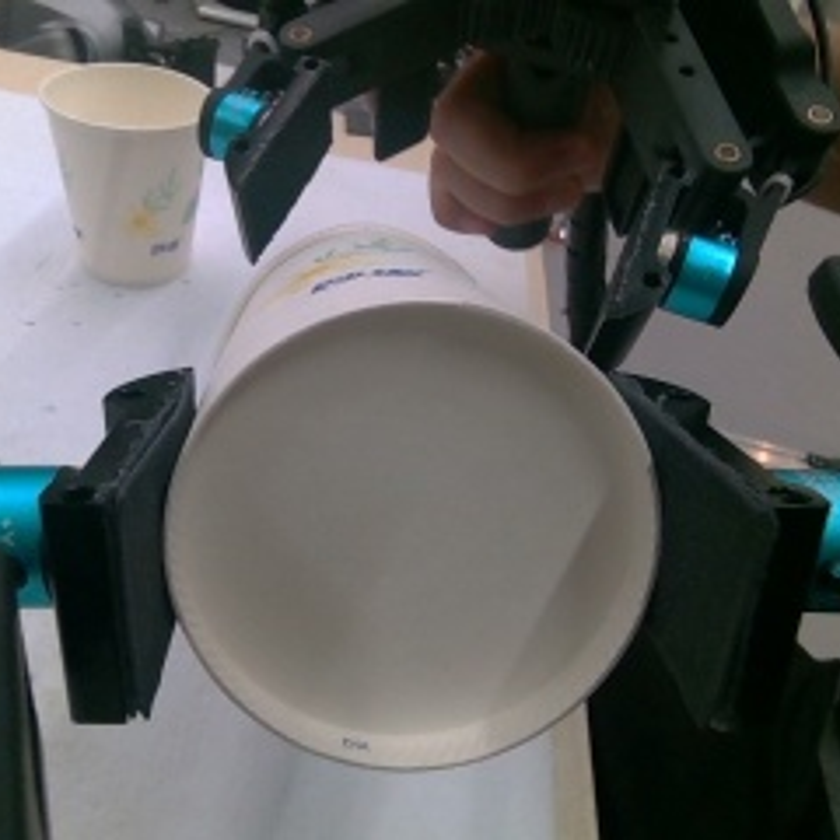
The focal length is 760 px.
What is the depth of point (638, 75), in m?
0.164
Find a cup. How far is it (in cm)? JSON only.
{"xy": [411, 526], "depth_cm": 8.6}
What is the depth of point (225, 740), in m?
0.211
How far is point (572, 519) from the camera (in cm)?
8.5
